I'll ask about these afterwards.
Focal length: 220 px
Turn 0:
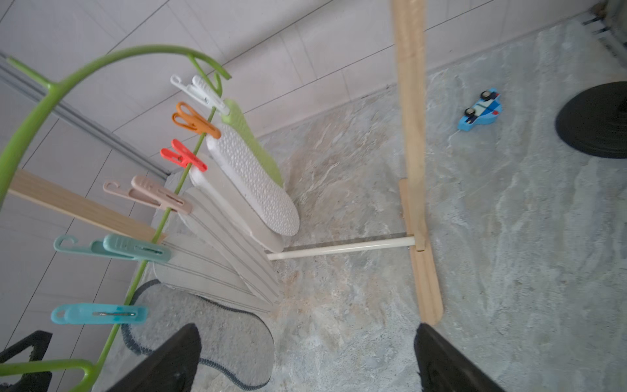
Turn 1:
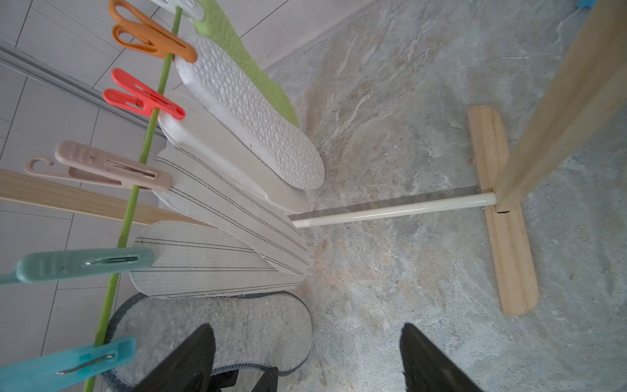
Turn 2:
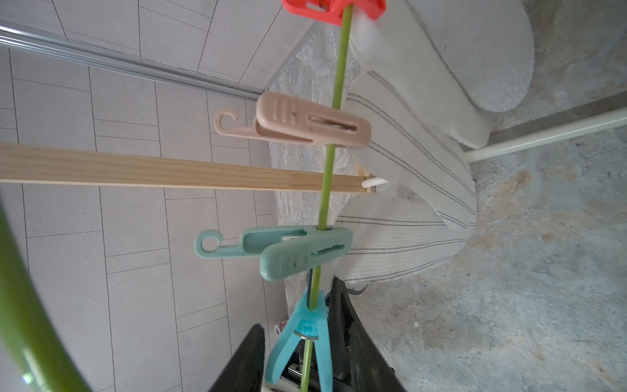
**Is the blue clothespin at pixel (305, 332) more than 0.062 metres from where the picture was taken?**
yes

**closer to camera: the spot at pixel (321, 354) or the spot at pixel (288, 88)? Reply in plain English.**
The spot at pixel (321, 354) is closest.

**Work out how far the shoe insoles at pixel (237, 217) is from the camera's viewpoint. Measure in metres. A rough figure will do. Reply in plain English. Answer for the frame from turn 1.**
Depth: 0.24 metres.

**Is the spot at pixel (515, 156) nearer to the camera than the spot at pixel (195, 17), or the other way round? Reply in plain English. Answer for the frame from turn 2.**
The spot at pixel (515, 156), it seems.

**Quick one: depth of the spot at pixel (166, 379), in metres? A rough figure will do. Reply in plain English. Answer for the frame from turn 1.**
Maybe 0.06 metres.

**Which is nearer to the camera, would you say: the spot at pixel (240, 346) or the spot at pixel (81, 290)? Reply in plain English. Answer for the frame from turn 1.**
Closer: the spot at pixel (240, 346)

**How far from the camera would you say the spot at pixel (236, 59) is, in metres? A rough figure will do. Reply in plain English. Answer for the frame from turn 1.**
Somewhere near 0.22 metres.

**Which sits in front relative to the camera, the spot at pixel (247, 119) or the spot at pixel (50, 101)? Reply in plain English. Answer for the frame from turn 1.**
Pretty sure it's the spot at pixel (247, 119).

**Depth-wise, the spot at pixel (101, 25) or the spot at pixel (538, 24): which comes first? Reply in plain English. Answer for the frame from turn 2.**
Looks like the spot at pixel (538, 24).

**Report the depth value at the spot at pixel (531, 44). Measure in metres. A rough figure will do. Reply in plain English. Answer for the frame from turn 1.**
Depth: 0.27 metres.

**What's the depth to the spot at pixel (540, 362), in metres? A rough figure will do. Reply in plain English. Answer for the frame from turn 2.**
Close to 0.24 metres.

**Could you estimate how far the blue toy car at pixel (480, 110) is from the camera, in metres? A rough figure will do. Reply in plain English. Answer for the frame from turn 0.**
About 0.39 metres from the camera.

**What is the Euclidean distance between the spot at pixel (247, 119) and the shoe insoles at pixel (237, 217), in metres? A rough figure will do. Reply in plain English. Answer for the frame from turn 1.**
Around 0.10 metres.

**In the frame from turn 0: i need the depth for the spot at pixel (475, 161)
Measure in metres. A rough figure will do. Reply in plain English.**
Around 0.37 metres.

